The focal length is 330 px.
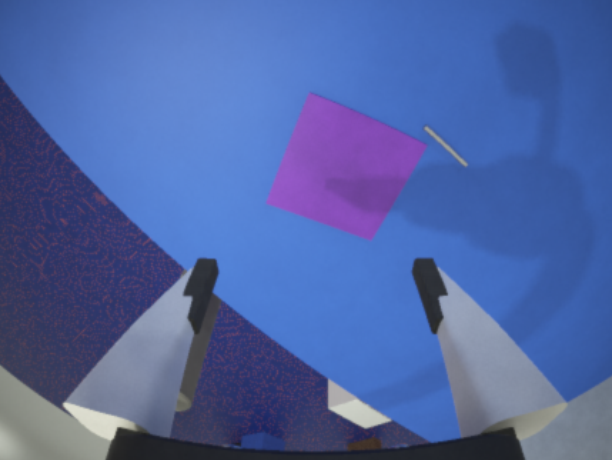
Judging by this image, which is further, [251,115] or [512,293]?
[512,293]

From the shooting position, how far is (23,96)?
18.4 centimetres

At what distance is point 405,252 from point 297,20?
0.189 meters

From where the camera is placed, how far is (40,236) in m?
1.255

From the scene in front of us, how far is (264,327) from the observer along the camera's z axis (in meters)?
0.315

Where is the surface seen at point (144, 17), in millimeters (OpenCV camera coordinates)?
(-104, -137, 161)

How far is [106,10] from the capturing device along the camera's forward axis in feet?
0.510

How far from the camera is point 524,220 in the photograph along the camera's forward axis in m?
0.232

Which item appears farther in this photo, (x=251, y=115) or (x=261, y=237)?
(x=261, y=237)

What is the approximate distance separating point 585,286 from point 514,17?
0.302 m

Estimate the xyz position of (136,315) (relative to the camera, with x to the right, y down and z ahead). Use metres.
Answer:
(-0.897, 0.440, 1.512)

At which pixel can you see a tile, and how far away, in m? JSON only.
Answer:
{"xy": [343, 167], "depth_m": 0.215}

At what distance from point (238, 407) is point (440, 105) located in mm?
2347

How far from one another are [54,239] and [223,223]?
1.543 meters

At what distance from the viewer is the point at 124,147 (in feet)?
0.699

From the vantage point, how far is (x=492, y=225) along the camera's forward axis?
236mm

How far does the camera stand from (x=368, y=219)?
0.775ft

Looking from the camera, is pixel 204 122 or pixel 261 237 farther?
pixel 261 237
